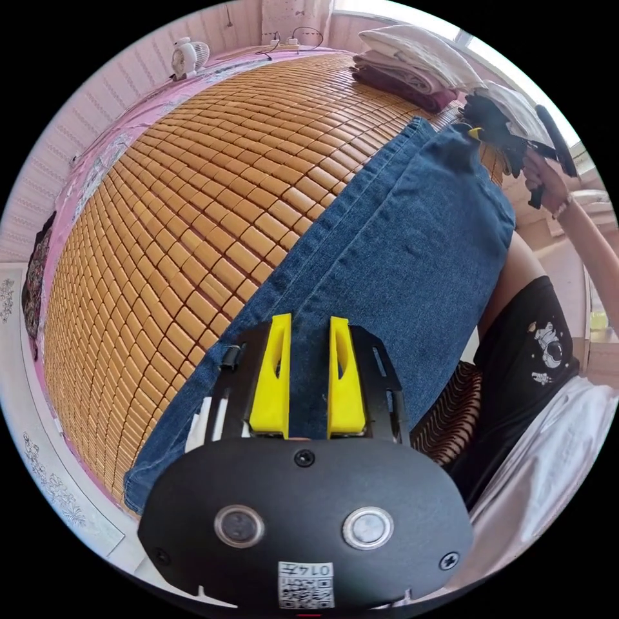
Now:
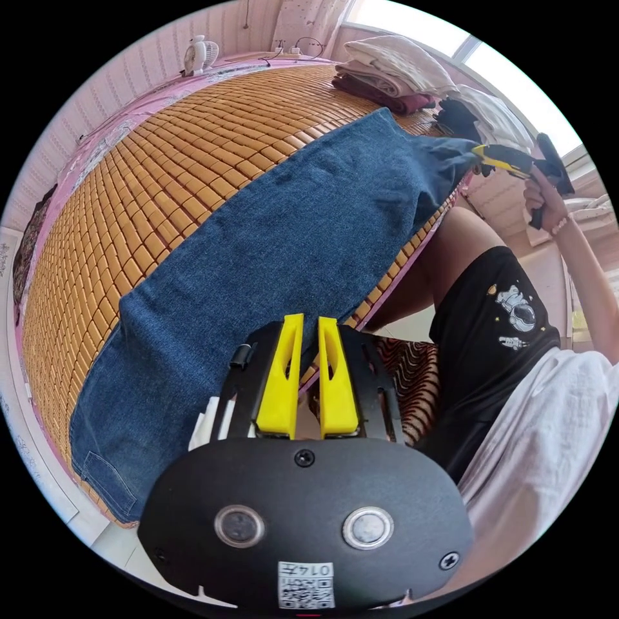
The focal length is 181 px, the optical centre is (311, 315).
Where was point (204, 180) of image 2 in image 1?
[243, 214]
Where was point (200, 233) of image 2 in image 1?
[262, 298]
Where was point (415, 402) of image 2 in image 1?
[460, 424]
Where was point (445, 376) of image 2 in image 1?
[485, 403]
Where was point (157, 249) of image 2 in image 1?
[205, 311]
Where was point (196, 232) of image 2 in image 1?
[255, 295]
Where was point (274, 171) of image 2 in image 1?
[332, 205]
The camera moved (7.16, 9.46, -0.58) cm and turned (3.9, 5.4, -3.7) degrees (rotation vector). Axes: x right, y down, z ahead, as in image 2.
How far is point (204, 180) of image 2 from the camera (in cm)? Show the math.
In image 1: (243, 214)
Lens distortion: too large to triangulate
Depth by eye: about 21.5 cm
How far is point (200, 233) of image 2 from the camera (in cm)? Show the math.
In image 1: (262, 298)
Lens distortion: too large to triangulate
Depth by eye: about 19.3 cm
